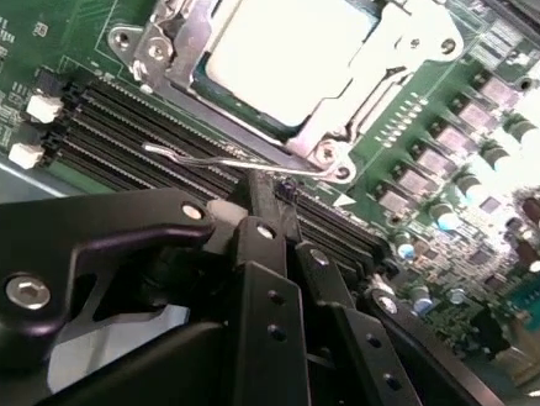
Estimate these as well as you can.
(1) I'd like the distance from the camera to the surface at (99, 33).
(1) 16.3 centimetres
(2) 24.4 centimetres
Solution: 1
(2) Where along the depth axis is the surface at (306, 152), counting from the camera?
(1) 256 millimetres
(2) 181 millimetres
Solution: 2
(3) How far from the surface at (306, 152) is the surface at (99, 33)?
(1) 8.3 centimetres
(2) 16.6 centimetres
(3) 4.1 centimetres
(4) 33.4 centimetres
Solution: 1
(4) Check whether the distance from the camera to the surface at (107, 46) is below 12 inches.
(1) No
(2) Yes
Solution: 2
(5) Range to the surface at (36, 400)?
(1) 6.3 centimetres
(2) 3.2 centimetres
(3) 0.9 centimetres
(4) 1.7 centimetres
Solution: 1
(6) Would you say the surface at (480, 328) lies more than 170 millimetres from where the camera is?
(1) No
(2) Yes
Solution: 2
